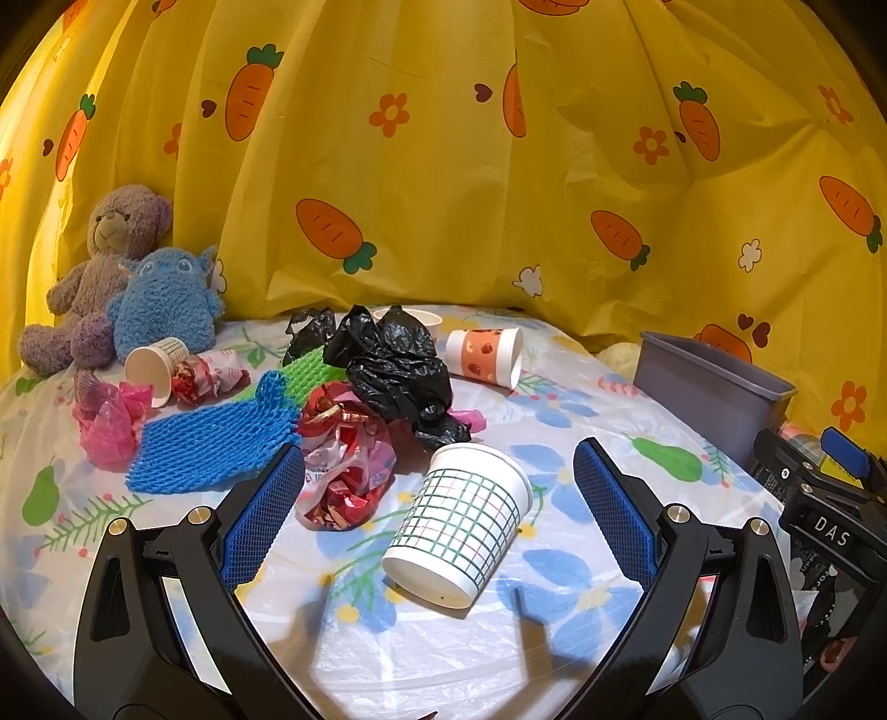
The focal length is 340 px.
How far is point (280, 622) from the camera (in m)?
0.118
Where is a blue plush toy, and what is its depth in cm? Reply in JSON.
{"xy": [164, 305], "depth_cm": 34.7}
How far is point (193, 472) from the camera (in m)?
0.192
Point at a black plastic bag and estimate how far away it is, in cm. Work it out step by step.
Pixel: (397, 369)
Edge pixels: (372, 409), (436, 350)
Apparent span = sqrt((436 - 372)**2 + (409 - 350)**2) = 87 px
Actual span ~ 6.1 cm
Depth = focal length * actual span / apparent span = 340 * 6.1 / 87 = 23.8 cm
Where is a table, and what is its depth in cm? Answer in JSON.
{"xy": [582, 427], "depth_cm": 31.7}
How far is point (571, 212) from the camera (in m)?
0.575
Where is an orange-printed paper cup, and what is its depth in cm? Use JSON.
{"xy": [485, 358], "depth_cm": 36.4}
